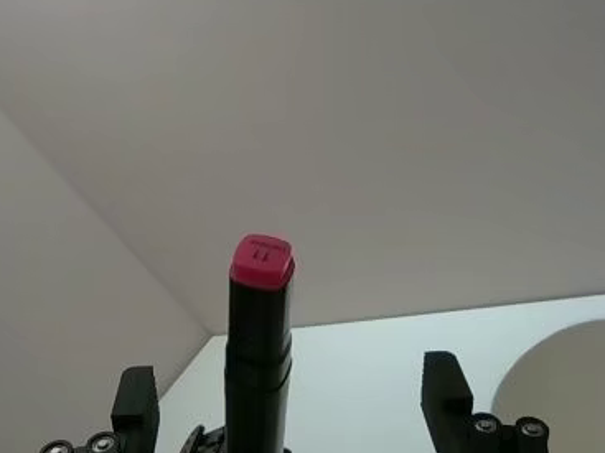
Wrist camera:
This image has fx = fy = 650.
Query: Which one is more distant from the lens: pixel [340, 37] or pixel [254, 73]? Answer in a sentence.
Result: Of the pair pixel [340, 37] and pixel [254, 73], the one farther out is pixel [254, 73].
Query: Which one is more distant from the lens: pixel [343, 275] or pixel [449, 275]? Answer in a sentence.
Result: Of the pair pixel [343, 275] and pixel [449, 275], the one farther out is pixel [343, 275].
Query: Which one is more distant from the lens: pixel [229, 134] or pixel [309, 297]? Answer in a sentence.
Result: Of the pair pixel [229, 134] and pixel [309, 297], the one farther out is pixel [309, 297].
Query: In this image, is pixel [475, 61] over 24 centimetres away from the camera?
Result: Yes.
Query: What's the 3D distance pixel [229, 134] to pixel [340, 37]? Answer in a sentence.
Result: From pixel [229, 134] to pixel [340, 37] it is 18.9 centimetres.
